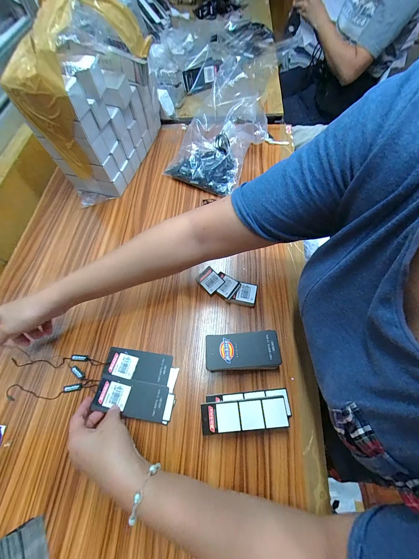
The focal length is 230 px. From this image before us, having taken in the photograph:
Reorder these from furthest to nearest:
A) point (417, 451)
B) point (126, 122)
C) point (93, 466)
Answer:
1. point (126, 122)
2. point (93, 466)
3. point (417, 451)

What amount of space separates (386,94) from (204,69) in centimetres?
70.9

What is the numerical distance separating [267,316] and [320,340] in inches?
5.48

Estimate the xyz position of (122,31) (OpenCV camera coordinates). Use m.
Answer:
(-0.147, -0.416, 0.378)

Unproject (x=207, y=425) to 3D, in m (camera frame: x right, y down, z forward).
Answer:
(-0.003, 0.204, 0.314)

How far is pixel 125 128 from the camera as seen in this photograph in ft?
1.616

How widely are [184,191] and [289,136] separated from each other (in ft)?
1.091

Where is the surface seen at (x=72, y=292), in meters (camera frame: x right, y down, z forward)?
(-0.181, 0.017, 0.297)

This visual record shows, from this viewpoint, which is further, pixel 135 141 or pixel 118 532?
pixel 135 141

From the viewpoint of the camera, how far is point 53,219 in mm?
512

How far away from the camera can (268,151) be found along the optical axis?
57.8cm

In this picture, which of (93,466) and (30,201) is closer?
(93,466)

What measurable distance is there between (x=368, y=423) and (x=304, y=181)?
0.220 meters

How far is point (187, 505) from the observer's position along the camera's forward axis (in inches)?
8.68

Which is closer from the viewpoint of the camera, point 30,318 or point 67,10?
point 30,318

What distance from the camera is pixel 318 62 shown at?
983 millimetres

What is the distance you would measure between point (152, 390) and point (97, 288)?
179 mm

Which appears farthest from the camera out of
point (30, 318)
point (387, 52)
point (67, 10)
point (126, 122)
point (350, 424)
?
point (387, 52)

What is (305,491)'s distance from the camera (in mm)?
297

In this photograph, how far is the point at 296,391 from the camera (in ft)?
1.130

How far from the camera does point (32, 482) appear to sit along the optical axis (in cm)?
31.8

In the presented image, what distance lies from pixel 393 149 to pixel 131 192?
502 mm

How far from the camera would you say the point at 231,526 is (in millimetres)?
211
